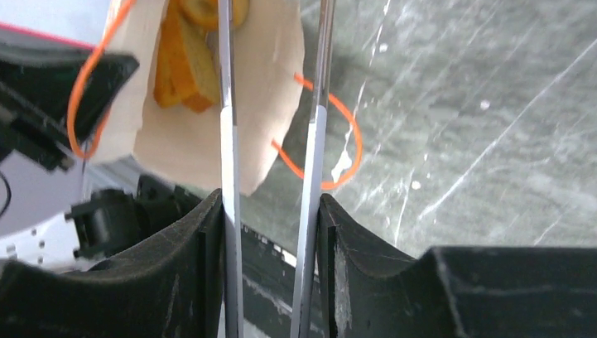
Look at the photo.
A string stretched from point column 317, row 239 to point column 544, row 123 would measure 265 mm.
The actual distance between point column 565, row 140 and point column 395, row 143 is close to 137 mm.
The actual distance between point column 368, row 126 and point column 507, row 218 is close to 153 mm.
From the viewpoint of this photo, point column 180, row 156 is 372 mm away.
Looking through the camera, point column 395, row 143 is about 363 mm away.
From the look of it, point column 544, row 123 is 294 mm from the camera.
